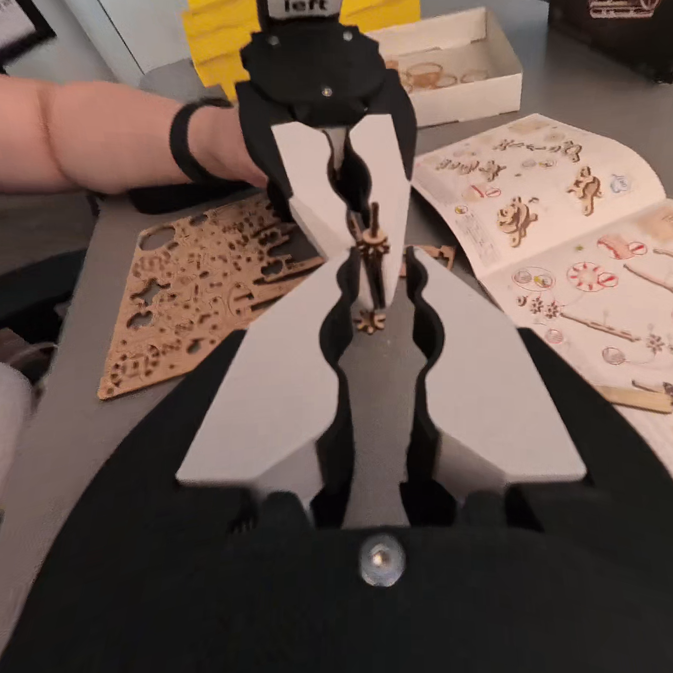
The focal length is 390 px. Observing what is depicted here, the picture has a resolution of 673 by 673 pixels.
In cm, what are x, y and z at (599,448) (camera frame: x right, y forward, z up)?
(4.6, 6.5, -1.9)

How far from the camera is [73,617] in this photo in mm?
59

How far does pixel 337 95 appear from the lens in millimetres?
189

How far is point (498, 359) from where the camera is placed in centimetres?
8.3

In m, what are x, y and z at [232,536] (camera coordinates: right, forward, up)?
(-0.013, 0.059, -0.026)

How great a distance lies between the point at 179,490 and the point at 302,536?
0.024 meters

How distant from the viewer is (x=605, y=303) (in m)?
0.200

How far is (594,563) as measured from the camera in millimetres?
50

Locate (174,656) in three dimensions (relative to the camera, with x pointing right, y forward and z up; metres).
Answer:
(-0.016, 0.051, -0.034)

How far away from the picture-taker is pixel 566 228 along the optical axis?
0.229 m

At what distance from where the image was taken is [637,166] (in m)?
0.225

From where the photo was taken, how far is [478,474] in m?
0.067

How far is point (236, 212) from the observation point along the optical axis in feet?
1.113
